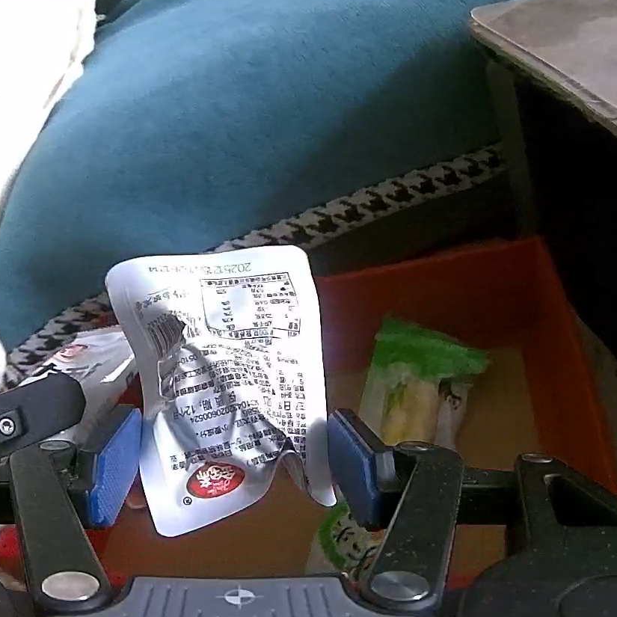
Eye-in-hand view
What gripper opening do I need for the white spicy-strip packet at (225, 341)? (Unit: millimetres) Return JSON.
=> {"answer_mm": 47}
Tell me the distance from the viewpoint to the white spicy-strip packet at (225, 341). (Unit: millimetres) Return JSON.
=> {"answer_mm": 146}
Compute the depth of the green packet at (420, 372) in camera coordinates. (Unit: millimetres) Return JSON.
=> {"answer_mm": 287}
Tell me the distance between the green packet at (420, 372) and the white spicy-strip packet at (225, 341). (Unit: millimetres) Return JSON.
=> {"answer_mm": 177}
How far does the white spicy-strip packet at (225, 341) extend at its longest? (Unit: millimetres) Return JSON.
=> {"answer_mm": 69}
